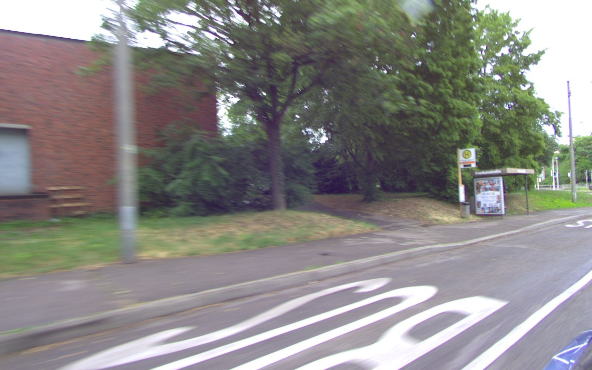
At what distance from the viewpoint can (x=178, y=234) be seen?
876cm

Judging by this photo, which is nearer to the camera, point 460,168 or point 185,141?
point 185,141

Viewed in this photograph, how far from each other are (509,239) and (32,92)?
16243mm

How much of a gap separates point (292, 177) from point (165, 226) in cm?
717

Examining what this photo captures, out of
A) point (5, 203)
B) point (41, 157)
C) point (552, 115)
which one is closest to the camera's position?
point (5, 203)

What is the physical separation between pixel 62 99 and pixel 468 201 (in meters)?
21.3

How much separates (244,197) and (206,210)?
1707 mm

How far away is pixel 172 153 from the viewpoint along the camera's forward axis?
43.7ft

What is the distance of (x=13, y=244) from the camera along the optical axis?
6.65 m

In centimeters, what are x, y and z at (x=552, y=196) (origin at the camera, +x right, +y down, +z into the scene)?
(2068, 90, 2853)

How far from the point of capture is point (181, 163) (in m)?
12.3

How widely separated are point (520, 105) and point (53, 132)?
28.0 meters

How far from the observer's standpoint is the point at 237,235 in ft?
30.6

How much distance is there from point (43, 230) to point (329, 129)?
578 inches

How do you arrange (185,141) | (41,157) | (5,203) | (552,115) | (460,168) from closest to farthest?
1. (5,203)
2. (41,157)
3. (185,141)
4. (460,168)
5. (552,115)

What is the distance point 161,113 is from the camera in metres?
14.3

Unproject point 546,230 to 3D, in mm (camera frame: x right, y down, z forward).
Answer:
(9555, 1661, 13461)

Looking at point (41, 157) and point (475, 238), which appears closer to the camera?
point (475, 238)

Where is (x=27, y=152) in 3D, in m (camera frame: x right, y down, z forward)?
(-9.17, -1.06, 11.55)

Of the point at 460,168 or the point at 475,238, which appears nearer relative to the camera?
the point at 475,238

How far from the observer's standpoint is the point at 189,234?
29.0 ft

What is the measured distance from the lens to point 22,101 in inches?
441

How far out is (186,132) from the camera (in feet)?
44.6
